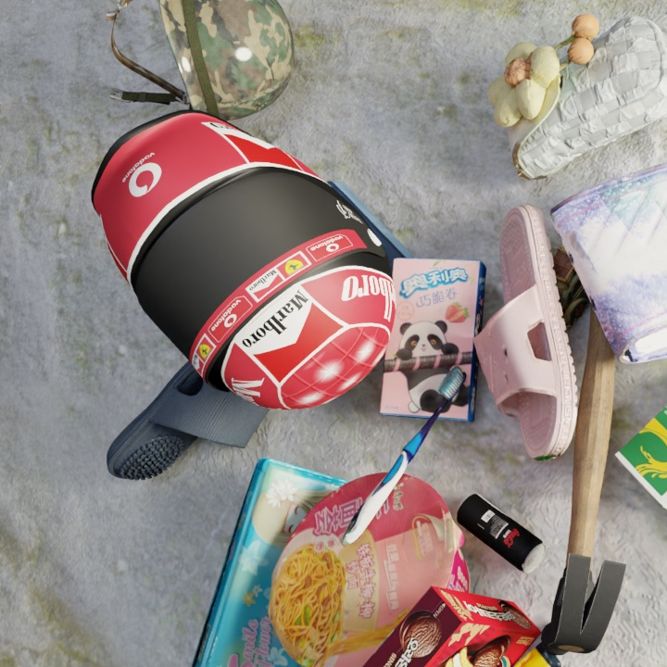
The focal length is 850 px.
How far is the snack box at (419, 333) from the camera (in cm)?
81.5
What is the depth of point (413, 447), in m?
0.740
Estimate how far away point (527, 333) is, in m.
0.722
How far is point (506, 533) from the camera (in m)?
0.726
